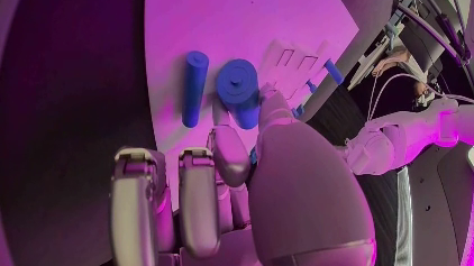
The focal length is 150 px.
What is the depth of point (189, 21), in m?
0.069
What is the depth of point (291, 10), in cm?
11.2
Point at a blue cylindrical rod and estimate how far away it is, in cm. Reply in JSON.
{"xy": [194, 88], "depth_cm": 8.8}
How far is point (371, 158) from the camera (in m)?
0.293
